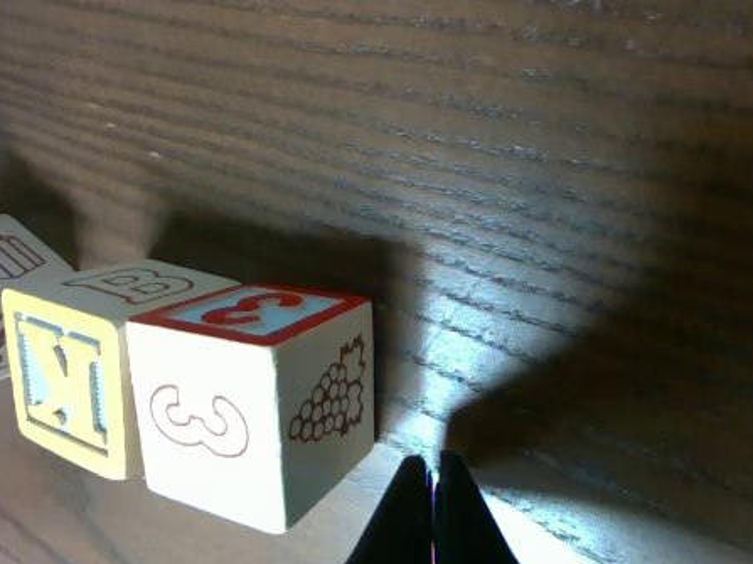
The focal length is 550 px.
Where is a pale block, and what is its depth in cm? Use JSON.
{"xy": [250, 356], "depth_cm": 7.7}
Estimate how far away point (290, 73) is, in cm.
9.7
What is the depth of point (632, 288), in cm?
8.2
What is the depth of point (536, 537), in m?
0.099
